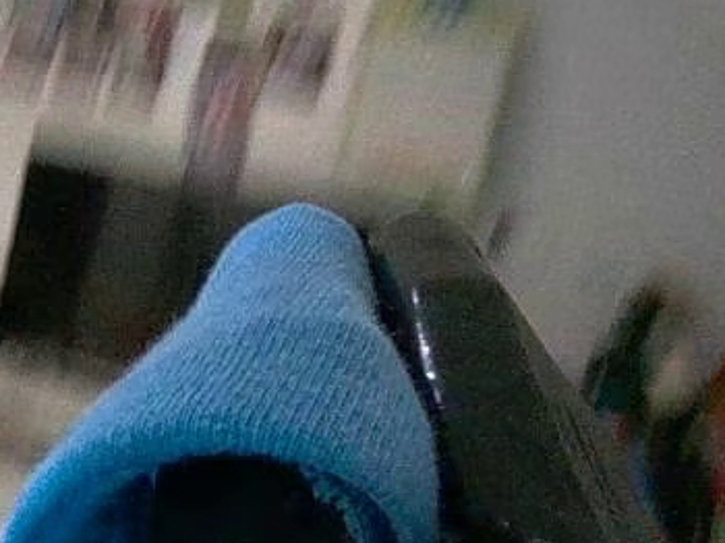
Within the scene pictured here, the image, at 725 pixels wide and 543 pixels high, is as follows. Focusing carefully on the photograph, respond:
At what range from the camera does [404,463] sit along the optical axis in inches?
2.41

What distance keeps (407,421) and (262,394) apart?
11 mm

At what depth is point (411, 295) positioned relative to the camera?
0.254ft

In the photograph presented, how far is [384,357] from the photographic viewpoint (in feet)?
0.22

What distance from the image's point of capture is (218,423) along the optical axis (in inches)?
2.26

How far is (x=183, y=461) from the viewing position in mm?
60

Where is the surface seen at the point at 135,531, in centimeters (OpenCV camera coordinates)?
(-1.7, 1.9, 6.2)

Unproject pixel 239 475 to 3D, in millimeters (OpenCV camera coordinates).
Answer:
(-9, 14, 60)

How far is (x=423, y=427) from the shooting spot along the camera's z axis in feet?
0.21

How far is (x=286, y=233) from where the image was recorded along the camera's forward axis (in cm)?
8.8

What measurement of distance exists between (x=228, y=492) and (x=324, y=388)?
0.033 feet

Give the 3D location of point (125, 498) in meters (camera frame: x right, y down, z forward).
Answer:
(-0.018, 0.017, 0.062)

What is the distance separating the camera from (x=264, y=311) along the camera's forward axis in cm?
6.7

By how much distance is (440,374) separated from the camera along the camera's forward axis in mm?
69
